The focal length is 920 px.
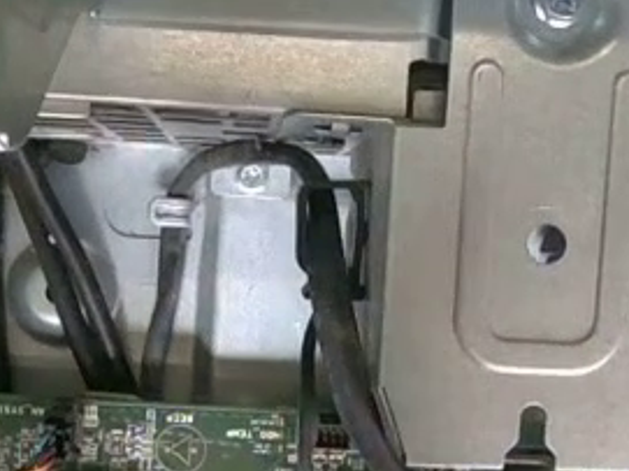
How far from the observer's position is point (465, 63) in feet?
0.462

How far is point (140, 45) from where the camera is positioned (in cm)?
13.9

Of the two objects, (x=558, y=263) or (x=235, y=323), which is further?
(x=235, y=323)

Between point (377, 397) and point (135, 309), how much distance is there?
0.348ft

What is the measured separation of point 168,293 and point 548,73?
0.124 metres

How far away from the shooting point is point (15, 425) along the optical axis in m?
0.219

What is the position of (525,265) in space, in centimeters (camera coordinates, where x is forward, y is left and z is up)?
(14.2, -3.2, -0.5)

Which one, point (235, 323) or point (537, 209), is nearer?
point (537, 209)

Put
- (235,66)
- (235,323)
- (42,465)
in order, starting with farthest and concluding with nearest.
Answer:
(235,323), (42,465), (235,66)

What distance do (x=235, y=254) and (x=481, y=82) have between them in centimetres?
10.9

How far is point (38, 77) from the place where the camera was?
0.101 meters

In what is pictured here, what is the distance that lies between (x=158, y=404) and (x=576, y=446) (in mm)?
111

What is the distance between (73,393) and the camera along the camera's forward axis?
238 millimetres

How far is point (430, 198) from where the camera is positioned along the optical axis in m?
0.141

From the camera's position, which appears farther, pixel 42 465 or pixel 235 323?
pixel 235 323

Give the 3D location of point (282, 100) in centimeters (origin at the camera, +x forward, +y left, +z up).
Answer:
(14.1, 0.5, 2.0)

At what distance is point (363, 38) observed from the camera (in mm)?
141

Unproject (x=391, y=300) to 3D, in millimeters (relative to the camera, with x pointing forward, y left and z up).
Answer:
(141, -12, -10)

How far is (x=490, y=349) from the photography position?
142 mm

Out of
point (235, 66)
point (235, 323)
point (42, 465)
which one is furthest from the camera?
point (235, 323)

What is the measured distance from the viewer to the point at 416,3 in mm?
141

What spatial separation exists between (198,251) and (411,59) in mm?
109

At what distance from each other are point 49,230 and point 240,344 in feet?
0.184
